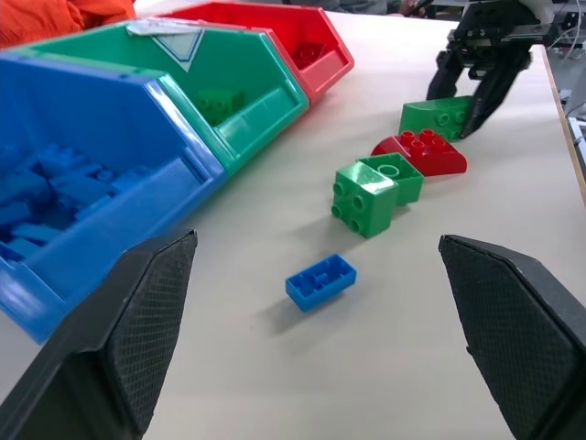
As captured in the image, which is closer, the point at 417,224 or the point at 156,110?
the point at 156,110

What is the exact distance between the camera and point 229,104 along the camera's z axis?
0.293 meters

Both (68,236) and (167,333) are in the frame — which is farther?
(68,236)

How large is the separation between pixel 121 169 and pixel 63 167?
0.037m

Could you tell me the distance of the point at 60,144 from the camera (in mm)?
250

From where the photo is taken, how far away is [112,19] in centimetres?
52.6

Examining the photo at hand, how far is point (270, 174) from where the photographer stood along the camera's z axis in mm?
264

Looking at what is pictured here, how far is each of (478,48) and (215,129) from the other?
0.217 metres

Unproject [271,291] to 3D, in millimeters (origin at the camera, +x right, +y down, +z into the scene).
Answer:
(-10, 35, 181)

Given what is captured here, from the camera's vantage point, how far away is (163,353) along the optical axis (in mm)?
76

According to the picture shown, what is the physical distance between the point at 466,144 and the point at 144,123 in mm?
243

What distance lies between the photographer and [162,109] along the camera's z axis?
0.187 meters

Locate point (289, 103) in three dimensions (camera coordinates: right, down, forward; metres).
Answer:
(-0.002, -0.090, 0.272)

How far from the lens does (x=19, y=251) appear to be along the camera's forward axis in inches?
6.69

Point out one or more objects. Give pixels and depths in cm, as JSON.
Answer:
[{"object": "blue block", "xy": [320, 281], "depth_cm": 17.2}]

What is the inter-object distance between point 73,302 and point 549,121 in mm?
391

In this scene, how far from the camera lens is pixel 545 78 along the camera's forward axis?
0.413 m

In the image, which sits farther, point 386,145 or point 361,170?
point 386,145
